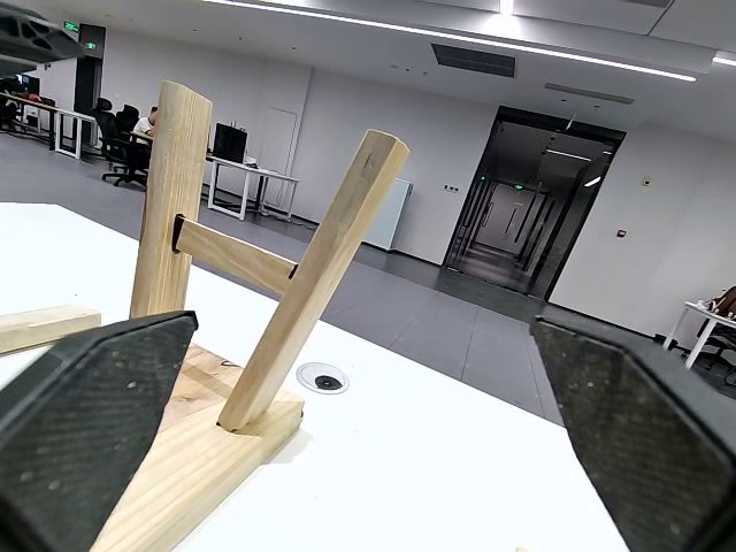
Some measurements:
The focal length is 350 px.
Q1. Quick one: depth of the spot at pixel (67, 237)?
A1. 21.1 in, roughly.

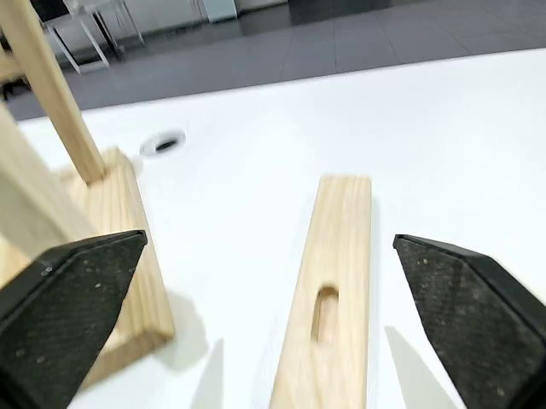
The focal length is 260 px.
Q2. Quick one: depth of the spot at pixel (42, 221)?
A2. 4.7 in, roughly.

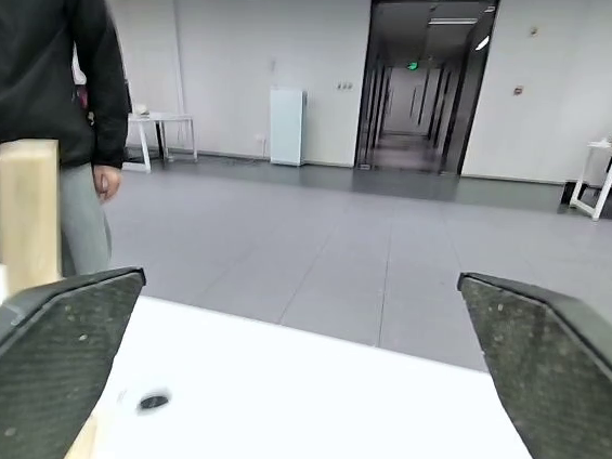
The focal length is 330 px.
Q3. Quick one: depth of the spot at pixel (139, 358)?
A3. 13.4 in, roughly.

